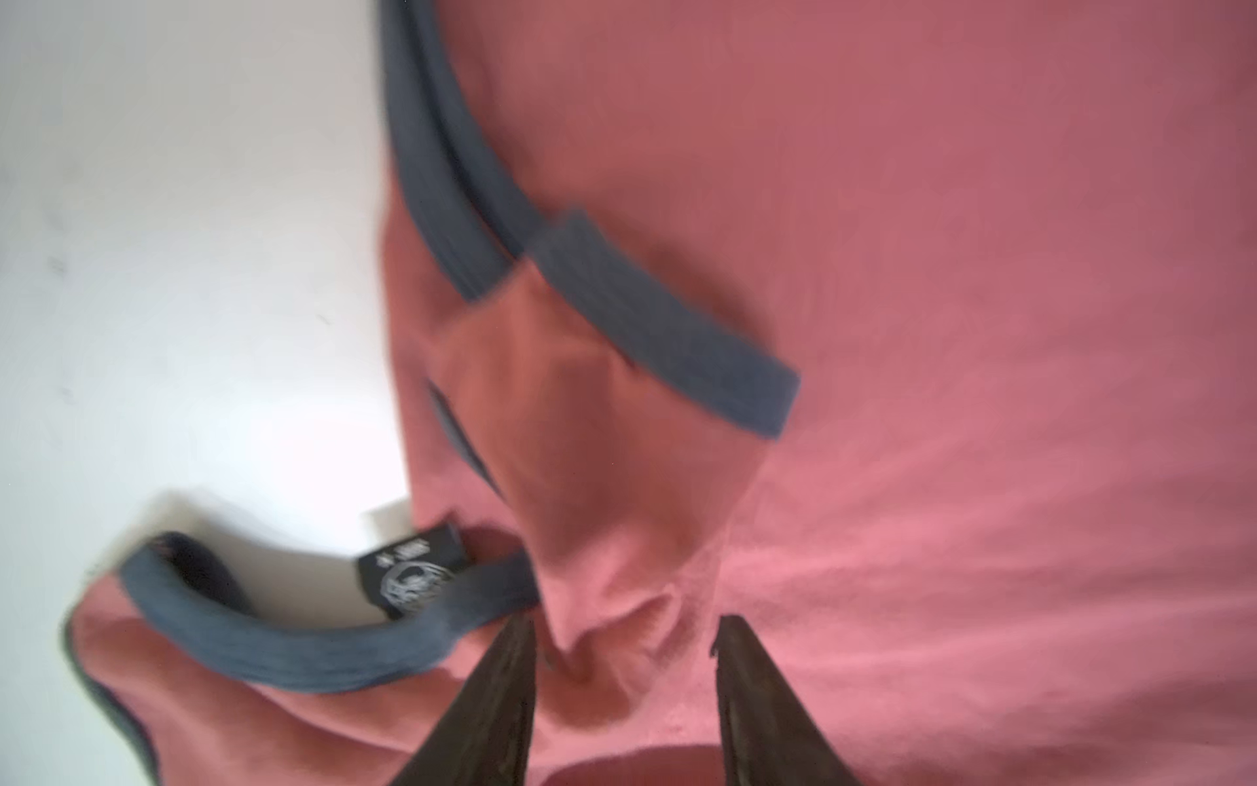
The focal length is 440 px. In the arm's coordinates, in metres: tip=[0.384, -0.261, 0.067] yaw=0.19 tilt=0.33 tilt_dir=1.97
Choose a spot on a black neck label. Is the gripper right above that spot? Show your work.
Black neck label: pixel (410, 568)
Going straight down, the gripper lands at: (628, 577)
Error right in the image ≈ -0.072 m
Error up in the image ≈ -0.011 m (as if seen from straight overhead; perspective puts the point's pixel above the landing spot)
Image right, in the arm's axes = (cos(yaw), sin(yaw)) = (cos(0.19), sin(0.19)) = (0.982, 0.189)
Image up, in the arm's axes = (-sin(yaw), cos(yaw)) = (-0.189, 0.982)
Move = error right × image right + error up × image up = -0.072 × (0.982, 0.189) + (-0.011) × (-0.189, 0.982) = (-0.069, -0.024) m
Target = tip + move = (0.384, -0.261) + (-0.069, -0.024) = (0.315, -0.285) m
Length of the move = √((-0.069)² + (-0.024)²) = 0.073 m
Lined up (within 0.02 m)? 0.073 ≥ 0.02, so no
